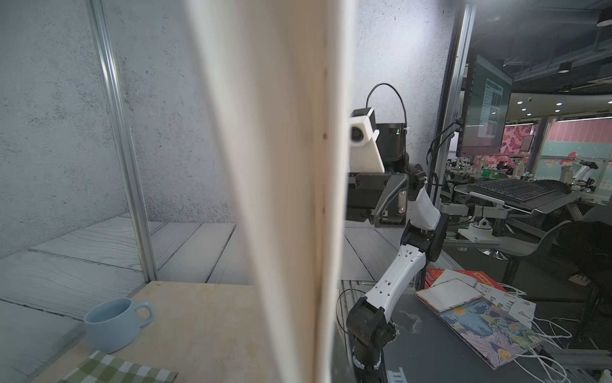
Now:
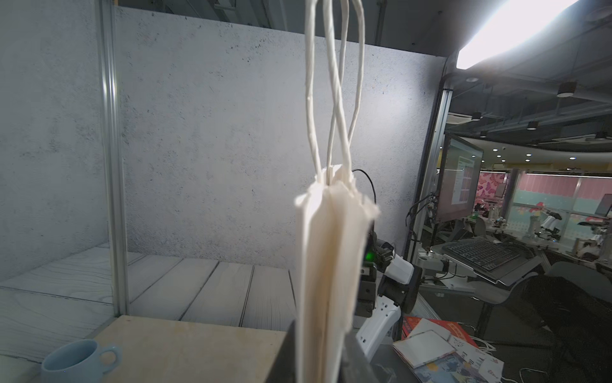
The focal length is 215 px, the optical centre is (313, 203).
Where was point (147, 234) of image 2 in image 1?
[164, 202]
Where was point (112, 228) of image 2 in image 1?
[130, 197]
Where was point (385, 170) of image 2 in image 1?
[400, 111]
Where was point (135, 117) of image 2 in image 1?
[136, 81]
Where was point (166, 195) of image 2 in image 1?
[176, 160]
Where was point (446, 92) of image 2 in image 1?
[468, 7]
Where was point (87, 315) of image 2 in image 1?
[119, 279]
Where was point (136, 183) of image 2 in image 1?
[146, 152]
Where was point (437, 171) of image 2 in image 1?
[460, 105]
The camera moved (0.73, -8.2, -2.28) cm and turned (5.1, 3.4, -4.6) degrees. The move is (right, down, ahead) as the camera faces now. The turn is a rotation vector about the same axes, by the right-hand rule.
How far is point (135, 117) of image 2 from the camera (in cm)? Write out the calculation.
Match in image 1: (136, 81)
Lens distortion: small, but non-square pixels can throw off triangulation
Estimated depth ≈ 67.1 cm
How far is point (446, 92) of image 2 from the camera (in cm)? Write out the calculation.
Match in image 1: (468, 7)
Lens distortion: small, but non-square pixels can throw off triangulation
Estimated depth ≈ 64.6 cm
